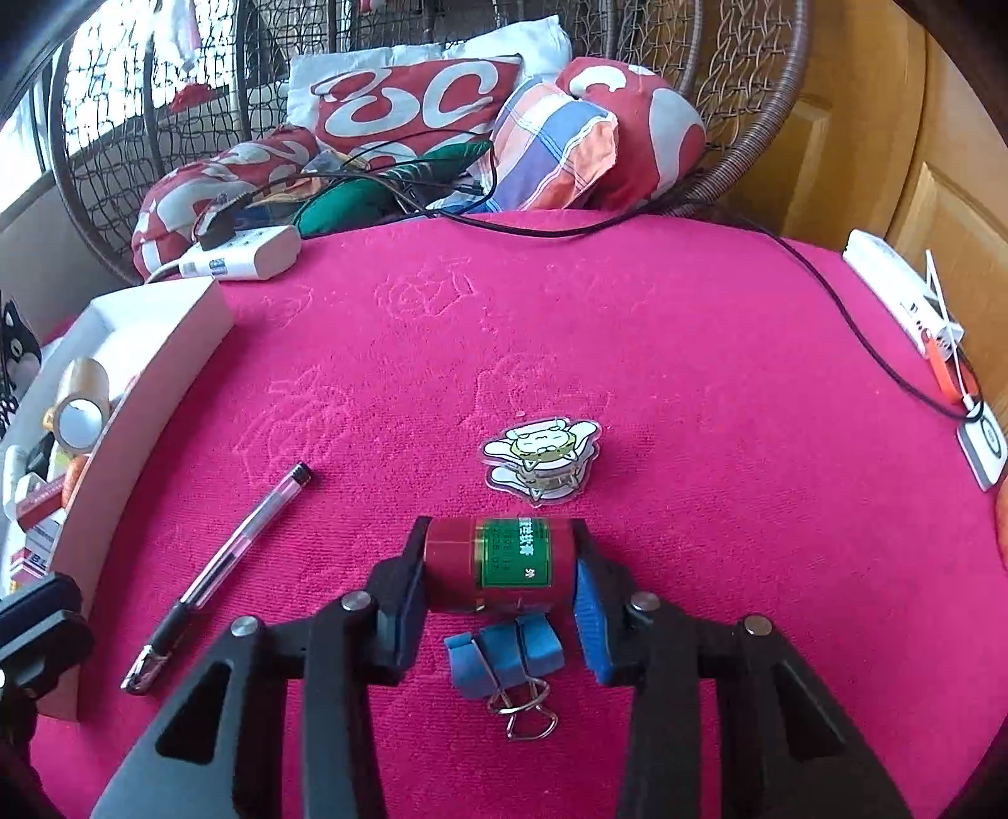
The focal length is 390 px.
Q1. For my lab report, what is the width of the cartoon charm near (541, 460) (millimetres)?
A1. 41 mm

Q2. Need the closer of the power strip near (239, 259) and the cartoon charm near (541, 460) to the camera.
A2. The cartoon charm

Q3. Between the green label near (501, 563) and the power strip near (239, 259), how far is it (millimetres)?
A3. 288 mm

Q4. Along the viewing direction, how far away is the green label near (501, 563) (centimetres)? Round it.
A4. 10 cm

